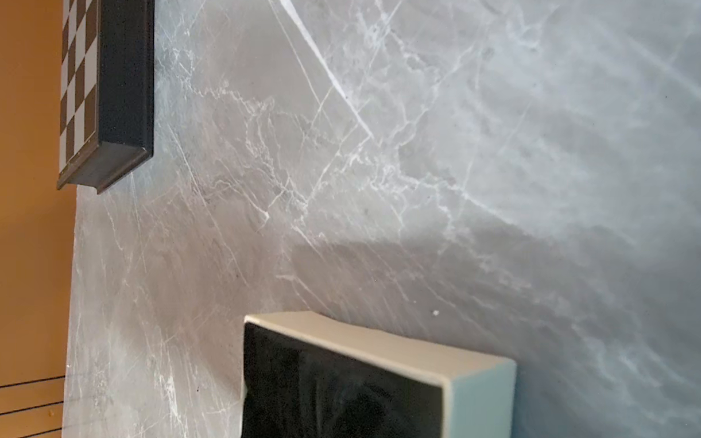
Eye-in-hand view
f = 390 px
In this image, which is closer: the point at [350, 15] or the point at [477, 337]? the point at [477, 337]
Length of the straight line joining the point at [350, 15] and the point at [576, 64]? roughly 3.6 inches
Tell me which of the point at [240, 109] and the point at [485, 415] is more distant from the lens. the point at [240, 109]
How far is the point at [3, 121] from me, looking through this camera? roughly 18.7 inches
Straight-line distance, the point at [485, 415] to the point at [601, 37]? roughly 3.5 inches
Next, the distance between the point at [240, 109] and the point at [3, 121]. roughly 18.1 inches
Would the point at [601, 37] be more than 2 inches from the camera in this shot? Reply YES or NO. YES
